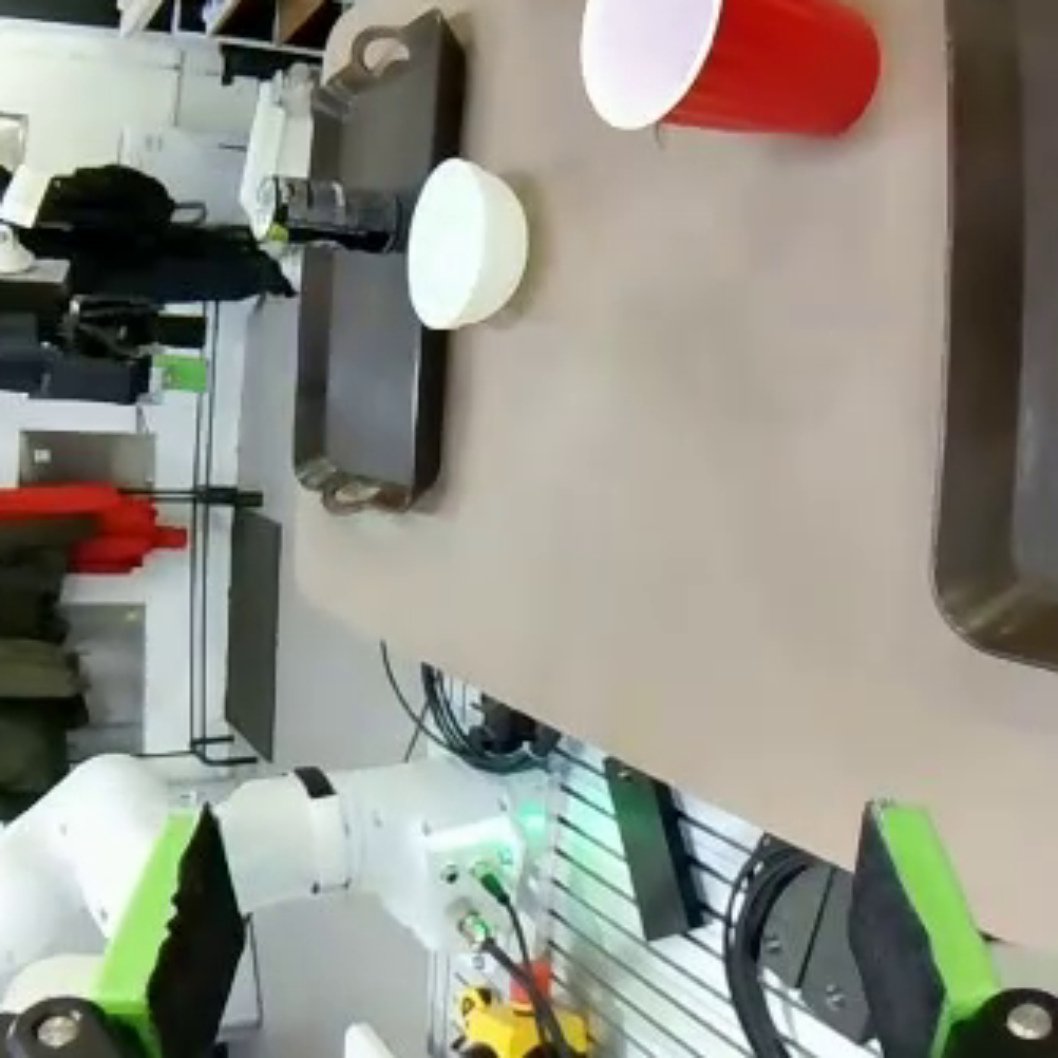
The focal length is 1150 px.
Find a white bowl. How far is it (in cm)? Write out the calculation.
Pixel: (470, 235)
Edge pixels: (467, 163), (467, 324)
Size in the image = 324 − 163 = 161 px
True size ≈ 10.4 cm
Depth = focal length × true size ÷ size in the image = 1150 × 10.4 ÷ 161 = 74.3 cm
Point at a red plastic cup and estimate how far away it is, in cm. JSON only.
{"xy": [704, 36], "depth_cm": 42.0}
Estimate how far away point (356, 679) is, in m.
3.33
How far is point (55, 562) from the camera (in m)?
3.90
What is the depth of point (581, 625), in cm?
68.4
